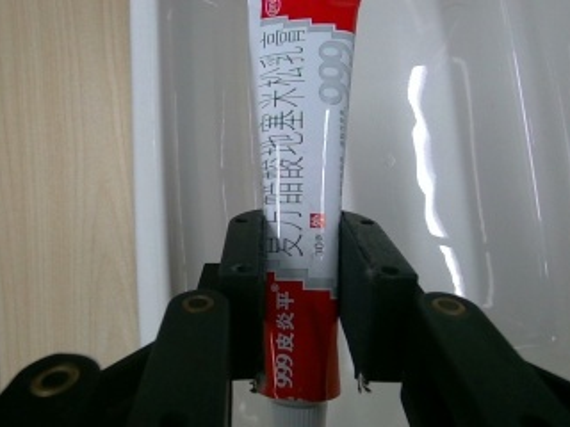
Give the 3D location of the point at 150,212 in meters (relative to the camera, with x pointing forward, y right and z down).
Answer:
(0.218, -0.077, -0.001)

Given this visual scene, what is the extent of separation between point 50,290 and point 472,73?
27.1cm

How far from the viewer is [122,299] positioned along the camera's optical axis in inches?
8.38

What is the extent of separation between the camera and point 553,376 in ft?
0.202

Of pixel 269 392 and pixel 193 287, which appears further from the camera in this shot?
pixel 193 287

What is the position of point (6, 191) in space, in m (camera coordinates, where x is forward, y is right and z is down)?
(0.219, -0.167, -0.013)

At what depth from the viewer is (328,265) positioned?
0.082 meters

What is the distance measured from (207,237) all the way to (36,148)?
11.8cm

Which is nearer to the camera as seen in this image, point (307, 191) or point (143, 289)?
point (307, 191)

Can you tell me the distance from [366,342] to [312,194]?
0.031 meters

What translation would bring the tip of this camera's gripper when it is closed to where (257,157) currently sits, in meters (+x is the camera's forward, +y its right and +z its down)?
(0.108, -0.018, -0.041)

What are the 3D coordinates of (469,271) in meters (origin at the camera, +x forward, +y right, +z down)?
(0.214, 0.099, 0.031)

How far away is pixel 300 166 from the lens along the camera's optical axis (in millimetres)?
84

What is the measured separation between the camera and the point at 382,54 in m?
0.226

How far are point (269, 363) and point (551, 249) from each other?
0.199m

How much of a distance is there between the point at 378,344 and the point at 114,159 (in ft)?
0.651

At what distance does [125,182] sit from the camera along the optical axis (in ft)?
0.722

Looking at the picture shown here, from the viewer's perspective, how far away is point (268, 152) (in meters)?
0.088

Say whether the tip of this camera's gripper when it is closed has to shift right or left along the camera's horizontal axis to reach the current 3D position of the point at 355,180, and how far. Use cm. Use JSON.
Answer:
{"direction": "right", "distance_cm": 3.7}

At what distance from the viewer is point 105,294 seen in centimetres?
21.3

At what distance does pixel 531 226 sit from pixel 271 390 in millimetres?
196

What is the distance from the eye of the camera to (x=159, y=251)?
0.708ft

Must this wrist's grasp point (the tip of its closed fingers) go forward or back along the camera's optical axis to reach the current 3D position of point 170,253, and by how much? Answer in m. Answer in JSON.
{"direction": "forward", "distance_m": 0.103}

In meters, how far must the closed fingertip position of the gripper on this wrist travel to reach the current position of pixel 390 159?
0.128

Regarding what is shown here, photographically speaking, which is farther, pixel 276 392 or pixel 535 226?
pixel 535 226
